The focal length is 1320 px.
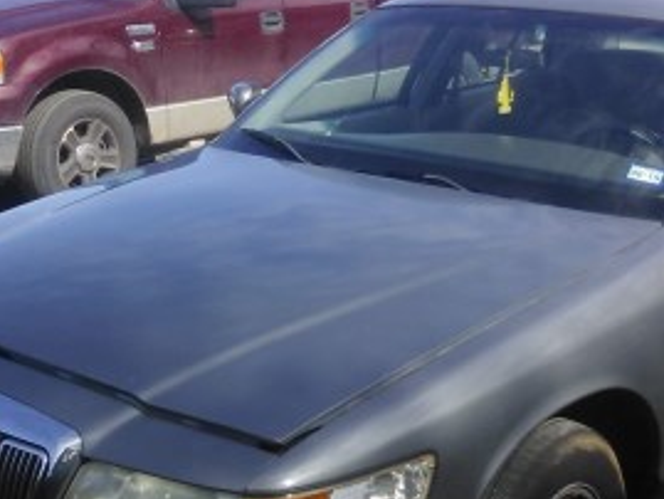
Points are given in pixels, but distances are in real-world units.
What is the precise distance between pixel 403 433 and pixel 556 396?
48cm

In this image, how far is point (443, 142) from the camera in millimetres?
3949

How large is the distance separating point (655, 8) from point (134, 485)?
2.40 m

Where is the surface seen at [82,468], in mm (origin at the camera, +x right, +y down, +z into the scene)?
(-480, 422, 2560)

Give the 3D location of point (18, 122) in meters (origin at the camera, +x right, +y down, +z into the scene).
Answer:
(-1.82, -0.74, 7.79)

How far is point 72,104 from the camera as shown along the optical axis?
316 inches

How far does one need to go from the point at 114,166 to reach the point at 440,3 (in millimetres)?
4311

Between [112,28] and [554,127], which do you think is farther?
[112,28]

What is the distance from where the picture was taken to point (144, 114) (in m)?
8.39

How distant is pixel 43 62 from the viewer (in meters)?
7.84

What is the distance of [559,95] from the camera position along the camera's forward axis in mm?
3906

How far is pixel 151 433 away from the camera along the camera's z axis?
2566 mm

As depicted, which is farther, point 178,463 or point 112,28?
point 112,28

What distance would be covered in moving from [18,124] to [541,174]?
477 centimetres

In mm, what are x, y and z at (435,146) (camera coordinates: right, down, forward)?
(310, -305, 3938)

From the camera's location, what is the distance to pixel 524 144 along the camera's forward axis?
3833 mm

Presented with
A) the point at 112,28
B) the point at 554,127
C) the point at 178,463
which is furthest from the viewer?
the point at 112,28

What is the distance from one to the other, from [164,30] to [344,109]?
4.34 metres

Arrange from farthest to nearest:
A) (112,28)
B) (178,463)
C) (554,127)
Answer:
(112,28) > (554,127) > (178,463)

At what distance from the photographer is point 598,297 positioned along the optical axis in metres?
3.11

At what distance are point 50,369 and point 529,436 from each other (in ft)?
3.40

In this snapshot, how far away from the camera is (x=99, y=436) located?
2.58 m
